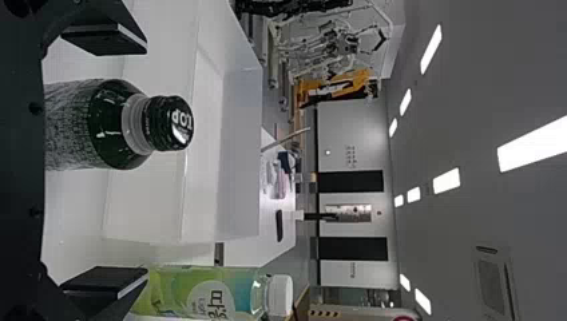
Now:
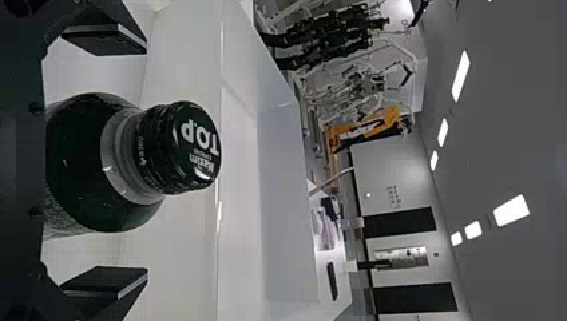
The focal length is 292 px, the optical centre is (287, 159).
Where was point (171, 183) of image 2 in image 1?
[163, 146]
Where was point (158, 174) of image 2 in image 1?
[156, 140]
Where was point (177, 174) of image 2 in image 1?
[167, 140]
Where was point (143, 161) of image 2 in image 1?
[148, 132]
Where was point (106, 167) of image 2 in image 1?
[124, 131]
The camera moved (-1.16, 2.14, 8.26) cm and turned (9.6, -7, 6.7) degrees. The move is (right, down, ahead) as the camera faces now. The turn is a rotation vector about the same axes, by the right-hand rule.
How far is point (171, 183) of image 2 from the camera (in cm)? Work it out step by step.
Match in image 1: (163, 146)
Lens distortion: small
With the camera's turn undone = (163, 146) rotated by (-9.6, 7, -6.7) degrees = (204, 207)
Disparity in x = 204 - 171 = 33 px
Pixels from centre = 204 - 287 = -83 px
Depth = (focal length × move right - pixels from centre × move ahead) / disparity = (292 × (-1.16) - (-83) × 8.26) / 33 = (-338.72 - (-685.58)) / 33 = 346.86 / 33 = 10.5 cm
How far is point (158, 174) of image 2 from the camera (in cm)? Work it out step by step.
Match in image 1: (156, 140)
Lens distortion: small
With the camera's turn undone = (156, 140) rotated by (-9.6, 7, -6.7) degrees = (198, 202)
Disparity in x = 198 - 158 = 40 px
Pixels from centre = 198 - 287 = -89 px
Depth = (focal length × move right - pixels from centre × move ahead) / disparity = (292 × (-1.16) - (-89) × 8.26) / 40 = (-338.72 - (-735.14)) / 40 = 396.42 / 40 = 9.9 cm
